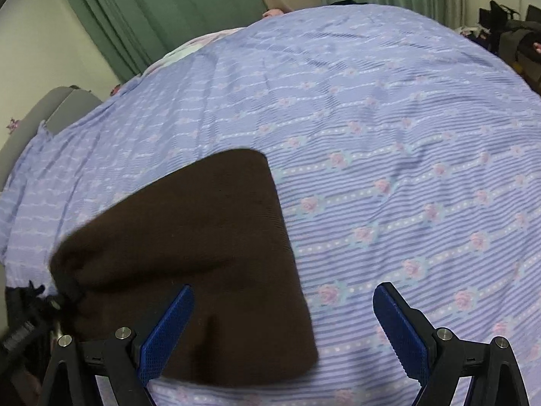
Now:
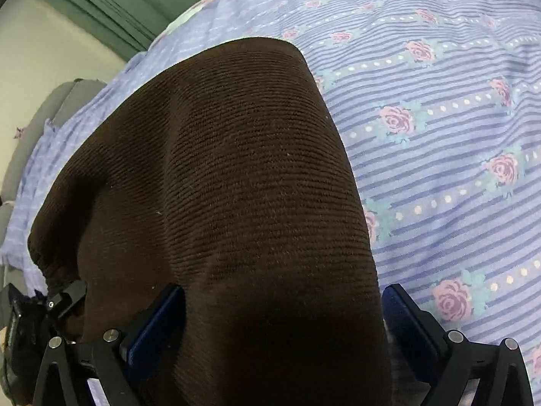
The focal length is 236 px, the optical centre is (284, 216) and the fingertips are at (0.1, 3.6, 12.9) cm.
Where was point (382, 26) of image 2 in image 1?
[320, 138]
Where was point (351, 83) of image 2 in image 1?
[290, 181]
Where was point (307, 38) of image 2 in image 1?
[274, 138]
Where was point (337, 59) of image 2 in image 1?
[287, 161]
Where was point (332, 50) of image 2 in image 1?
[286, 153]
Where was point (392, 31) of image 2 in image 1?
[325, 142]
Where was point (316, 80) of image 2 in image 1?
[272, 175]
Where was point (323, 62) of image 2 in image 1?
[278, 162]
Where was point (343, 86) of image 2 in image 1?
[285, 182]
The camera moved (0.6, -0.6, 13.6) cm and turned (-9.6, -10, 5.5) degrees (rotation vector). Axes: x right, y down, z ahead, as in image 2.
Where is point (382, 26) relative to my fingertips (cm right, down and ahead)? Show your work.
Match in image 1: (320, 138)
Lens distortion: too large to triangulate
Depth ~ 14.0 cm
Right of the camera ~ 8.5 cm
Down from the camera ~ -16.3 cm
From the fingertips = (right, down, depth) - fingertips = (8.5, -16.3, 14.0) - (0.1, 3.6, 12.9) = (8.4, -19.9, 1.1) cm
Between the fingers? no
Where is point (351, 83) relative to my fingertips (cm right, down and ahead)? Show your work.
Match in image 1: (290, 181)
Lens distortion: too large to triangulate
Depth ~ 13.6 cm
Right of the camera ~ 4.5 cm
Down from the camera ~ -8.9 cm
From the fingertips = (right, down, depth) - fingertips = (4.5, -8.9, 13.6) - (0.1, 3.6, 12.9) = (4.4, -12.5, 0.7) cm
Between the fingers? no
